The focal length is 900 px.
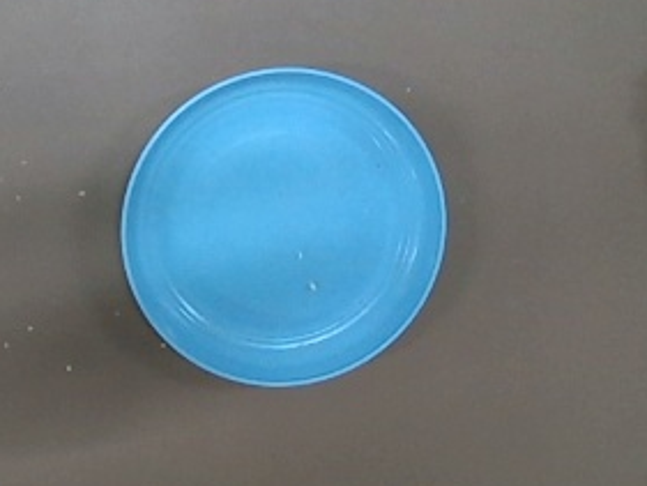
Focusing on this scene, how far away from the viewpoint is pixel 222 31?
1.742ft

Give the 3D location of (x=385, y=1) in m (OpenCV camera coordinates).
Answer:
(0.037, -0.147, 0.547)

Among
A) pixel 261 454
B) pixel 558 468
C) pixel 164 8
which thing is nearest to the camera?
pixel 164 8

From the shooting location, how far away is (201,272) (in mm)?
555

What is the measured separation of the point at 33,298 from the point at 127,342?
2.61 inches

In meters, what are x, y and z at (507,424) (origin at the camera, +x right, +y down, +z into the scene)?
(0.120, 0.121, 0.630)

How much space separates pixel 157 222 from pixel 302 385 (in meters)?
0.14

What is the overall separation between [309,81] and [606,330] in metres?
0.26

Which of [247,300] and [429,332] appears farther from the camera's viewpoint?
[429,332]

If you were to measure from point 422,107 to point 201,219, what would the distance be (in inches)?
6.07

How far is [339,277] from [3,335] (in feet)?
0.71

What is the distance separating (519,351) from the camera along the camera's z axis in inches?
24.39

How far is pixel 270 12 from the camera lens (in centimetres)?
53.4

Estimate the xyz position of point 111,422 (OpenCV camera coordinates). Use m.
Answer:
(-0.139, 0.117, 0.575)

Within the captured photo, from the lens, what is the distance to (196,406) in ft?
1.92

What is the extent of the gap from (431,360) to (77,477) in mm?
246

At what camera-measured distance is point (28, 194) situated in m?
0.53

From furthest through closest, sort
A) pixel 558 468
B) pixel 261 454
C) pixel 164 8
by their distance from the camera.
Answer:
pixel 558 468 > pixel 261 454 > pixel 164 8

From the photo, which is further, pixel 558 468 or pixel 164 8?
pixel 558 468

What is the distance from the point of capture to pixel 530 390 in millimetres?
628

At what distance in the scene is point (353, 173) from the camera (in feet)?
1.83

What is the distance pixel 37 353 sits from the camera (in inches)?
21.83

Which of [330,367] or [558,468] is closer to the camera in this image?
[330,367]
